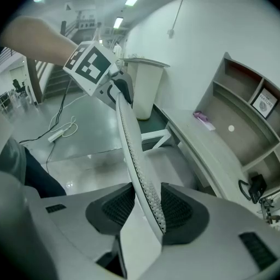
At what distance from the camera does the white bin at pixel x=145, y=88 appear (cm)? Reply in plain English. From the viewpoint of this photo, the white bin at pixel x=145, y=88 is 88.4 centimeters away.
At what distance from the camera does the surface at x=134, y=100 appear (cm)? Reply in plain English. From the viewpoint of this photo, the surface at x=134, y=100 is 105.9 centimeters away.
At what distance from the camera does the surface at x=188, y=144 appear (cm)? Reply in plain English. From the viewpoint of this photo, the surface at x=188, y=144 is 44.1 centimeters away.
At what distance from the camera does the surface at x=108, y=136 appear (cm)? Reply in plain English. From the viewpoint of this photo, the surface at x=108, y=136 is 89.6 centimeters away.
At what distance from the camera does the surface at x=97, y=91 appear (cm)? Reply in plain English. From the viewpoint of this photo, the surface at x=97, y=91 is 16.4 centimeters away.
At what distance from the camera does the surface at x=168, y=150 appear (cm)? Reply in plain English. From the viewpoint of this photo, the surface at x=168, y=150 is 69.9 centimeters away.
